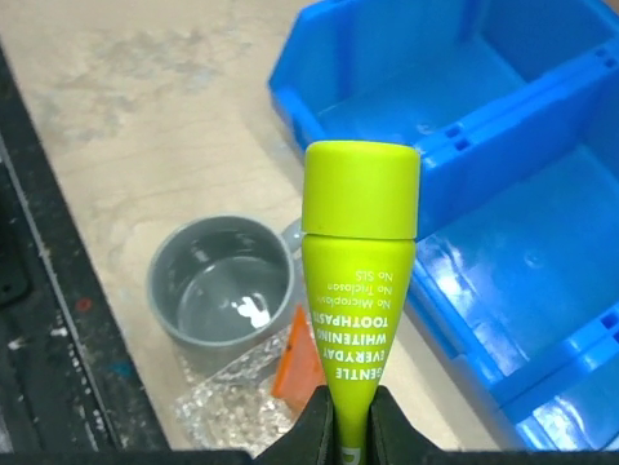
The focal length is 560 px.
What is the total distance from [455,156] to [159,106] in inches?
11.51

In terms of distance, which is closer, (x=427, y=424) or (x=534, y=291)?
(x=427, y=424)

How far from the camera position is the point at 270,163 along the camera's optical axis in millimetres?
493

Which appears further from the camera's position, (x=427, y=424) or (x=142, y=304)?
(x=142, y=304)

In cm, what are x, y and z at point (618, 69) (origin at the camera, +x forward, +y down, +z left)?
(38.3, -11.7, -22.1)

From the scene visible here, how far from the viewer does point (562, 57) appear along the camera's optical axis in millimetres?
456

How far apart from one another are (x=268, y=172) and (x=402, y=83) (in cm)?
15.3

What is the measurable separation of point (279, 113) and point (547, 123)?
0.21 meters

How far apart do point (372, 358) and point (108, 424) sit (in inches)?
13.36

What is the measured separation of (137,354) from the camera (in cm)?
42.6

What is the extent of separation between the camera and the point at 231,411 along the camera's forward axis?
323 millimetres

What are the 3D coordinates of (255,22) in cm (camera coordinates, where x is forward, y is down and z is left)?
(56.5, -20.6, 5.1)

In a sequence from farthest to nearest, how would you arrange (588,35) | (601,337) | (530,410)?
(588,35) > (530,410) > (601,337)

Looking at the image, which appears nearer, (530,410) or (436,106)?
(530,410)

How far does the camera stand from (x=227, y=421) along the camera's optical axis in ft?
1.05

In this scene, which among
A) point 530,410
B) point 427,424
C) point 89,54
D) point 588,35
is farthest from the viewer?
point 89,54

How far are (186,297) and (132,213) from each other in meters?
0.11

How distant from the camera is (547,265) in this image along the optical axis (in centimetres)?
43.4

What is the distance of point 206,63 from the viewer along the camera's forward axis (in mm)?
545

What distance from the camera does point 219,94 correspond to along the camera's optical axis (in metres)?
0.53

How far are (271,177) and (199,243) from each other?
0.12 m

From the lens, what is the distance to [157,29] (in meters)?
0.57

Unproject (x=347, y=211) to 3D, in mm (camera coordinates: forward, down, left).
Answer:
(125, -5, -9)
